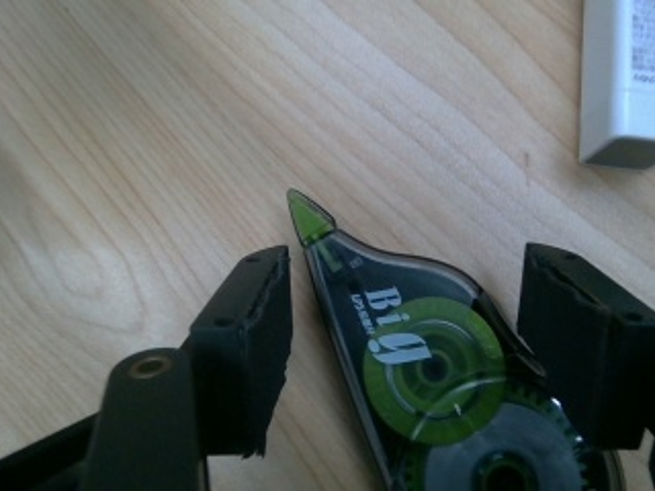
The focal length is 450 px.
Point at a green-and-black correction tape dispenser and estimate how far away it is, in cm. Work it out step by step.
Position in the image: (467, 428)
Opposite edges: (358, 414), (494, 309)
Apparent span = √((494 - 358)² + (414 - 309)²) = 172 px
True span ≈ 3.4 cm
Distance from the camera = focal length × true span / apparent span = 450 × 3.4 / 172 = 8.9 cm
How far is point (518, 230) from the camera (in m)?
0.117
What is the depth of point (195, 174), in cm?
11.7
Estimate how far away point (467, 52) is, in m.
0.127
